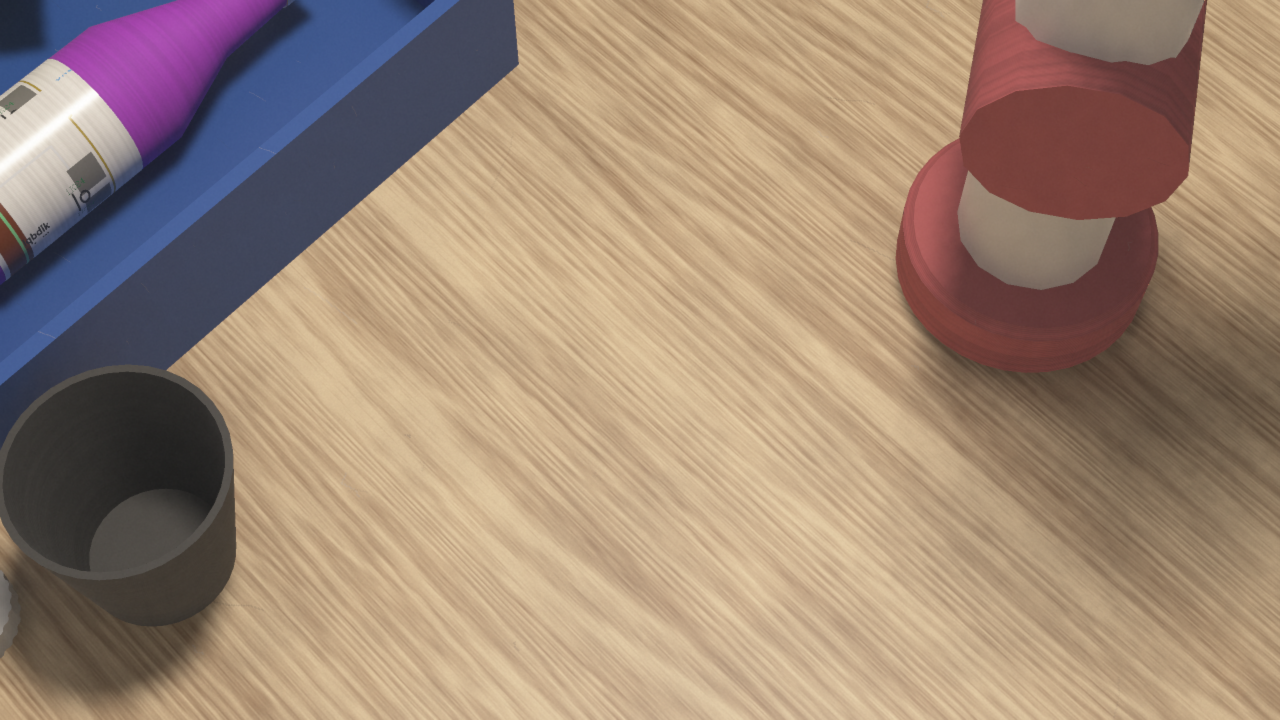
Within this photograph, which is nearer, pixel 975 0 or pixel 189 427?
pixel 189 427

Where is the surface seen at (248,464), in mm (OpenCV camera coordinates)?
(-160, 43, 824)

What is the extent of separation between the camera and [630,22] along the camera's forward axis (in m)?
0.930

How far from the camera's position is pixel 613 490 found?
819 mm

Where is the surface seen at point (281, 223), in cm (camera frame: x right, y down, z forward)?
(-15.0, -5.7, 84.3)

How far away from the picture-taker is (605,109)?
2.976 ft

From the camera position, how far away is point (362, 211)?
0.881 metres

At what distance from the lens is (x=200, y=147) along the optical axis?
2.931 feet

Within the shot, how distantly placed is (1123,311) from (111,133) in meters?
0.424

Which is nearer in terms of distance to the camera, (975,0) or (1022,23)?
(1022,23)

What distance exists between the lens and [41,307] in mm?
855

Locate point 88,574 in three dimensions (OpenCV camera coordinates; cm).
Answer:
(-19.5, 7.6, 71.4)

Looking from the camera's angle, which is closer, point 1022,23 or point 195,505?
point 1022,23

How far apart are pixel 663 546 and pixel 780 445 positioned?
2.59 inches

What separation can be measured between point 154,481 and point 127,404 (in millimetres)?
52

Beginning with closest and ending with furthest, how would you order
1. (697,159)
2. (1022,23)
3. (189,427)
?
(1022,23) < (189,427) < (697,159)

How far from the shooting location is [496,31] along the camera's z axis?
883 mm

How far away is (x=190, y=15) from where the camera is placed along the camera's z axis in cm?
86.8

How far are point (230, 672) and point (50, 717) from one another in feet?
0.228

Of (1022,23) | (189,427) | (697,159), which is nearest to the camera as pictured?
(1022,23)

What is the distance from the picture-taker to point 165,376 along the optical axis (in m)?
0.752

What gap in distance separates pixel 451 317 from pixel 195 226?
11.9 cm

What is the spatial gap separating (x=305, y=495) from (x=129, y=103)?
0.594 feet
